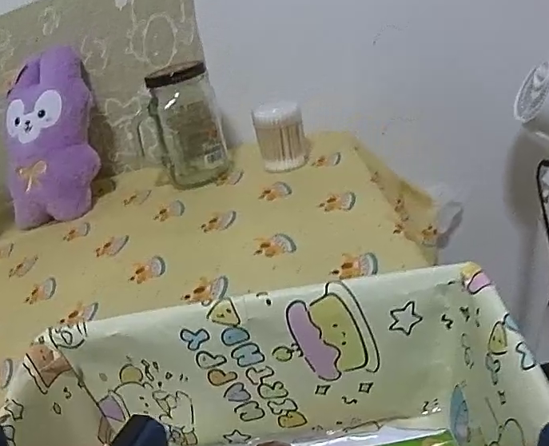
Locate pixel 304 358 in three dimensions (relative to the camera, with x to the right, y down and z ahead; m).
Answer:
(0.012, 0.055, 0.196)

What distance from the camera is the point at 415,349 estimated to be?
19.4 cm

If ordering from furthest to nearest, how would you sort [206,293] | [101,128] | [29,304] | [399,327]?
[101,128]
[29,304]
[206,293]
[399,327]

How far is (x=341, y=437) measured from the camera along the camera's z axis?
0.207 m

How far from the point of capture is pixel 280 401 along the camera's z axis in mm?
206

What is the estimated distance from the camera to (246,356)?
197 mm

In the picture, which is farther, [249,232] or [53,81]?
[53,81]

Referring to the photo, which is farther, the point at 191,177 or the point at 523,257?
the point at 523,257

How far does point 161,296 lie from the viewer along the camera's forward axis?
0.386 metres

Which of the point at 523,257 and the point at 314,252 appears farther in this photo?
the point at 523,257

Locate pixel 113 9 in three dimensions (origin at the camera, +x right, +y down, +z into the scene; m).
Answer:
(-0.218, -0.284, 0.585)

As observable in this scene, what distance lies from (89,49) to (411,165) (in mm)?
491

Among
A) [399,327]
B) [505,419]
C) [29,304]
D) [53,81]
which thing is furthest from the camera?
[53,81]

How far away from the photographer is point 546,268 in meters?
0.677

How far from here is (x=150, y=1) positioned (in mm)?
587

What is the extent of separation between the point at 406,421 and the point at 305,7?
547mm

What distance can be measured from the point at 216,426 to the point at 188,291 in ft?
0.597

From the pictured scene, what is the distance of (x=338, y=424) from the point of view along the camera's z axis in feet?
0.689

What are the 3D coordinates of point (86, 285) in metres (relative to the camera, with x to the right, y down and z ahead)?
(-0.175, 0.053, 0.430)

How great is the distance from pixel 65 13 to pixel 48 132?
170mm

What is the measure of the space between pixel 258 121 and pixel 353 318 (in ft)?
1.312

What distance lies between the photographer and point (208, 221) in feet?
1.605

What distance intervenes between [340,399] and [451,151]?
1.932 ft
